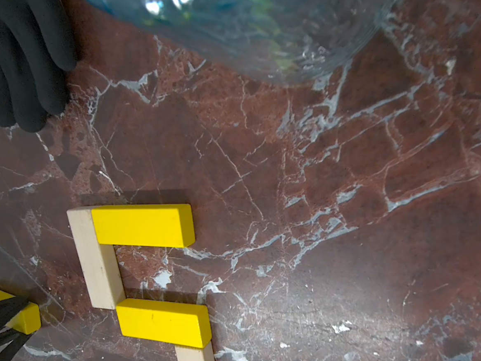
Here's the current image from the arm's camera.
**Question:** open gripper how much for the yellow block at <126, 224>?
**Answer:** I'd say 32mm.

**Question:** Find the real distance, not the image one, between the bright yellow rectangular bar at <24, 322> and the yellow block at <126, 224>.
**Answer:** Close to 215mm.

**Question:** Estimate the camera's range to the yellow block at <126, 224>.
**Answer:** Somewhere near 227mm.

